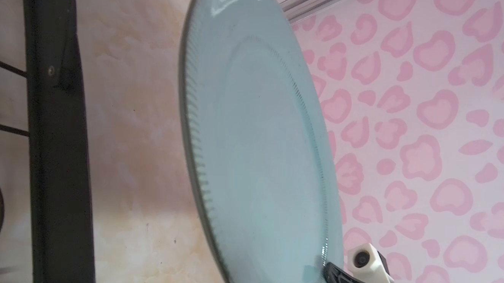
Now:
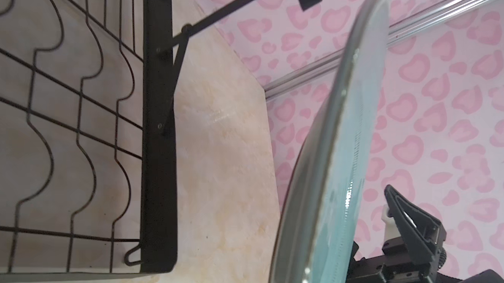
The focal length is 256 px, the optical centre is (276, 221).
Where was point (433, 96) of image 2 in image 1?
[478, 36]
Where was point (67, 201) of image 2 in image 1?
out of view
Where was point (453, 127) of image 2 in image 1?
[501, 79]
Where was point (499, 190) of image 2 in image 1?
out of view
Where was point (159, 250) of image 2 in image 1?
out of view
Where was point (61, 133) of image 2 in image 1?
out of view
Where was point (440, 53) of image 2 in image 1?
out of view
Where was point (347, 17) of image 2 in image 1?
out of view
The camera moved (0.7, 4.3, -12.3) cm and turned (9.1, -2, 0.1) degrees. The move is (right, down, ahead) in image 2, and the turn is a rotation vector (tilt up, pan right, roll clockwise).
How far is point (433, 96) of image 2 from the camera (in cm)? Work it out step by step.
In image 1: (478, 36)
Lens distortion: small, but non-square pixels can throw off triangulation
Estimated depth: about 64.5 cm
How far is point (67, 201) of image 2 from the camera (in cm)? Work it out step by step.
In image 1: out of view, so can't triangulate
Estimated depth: about 23.6 cm
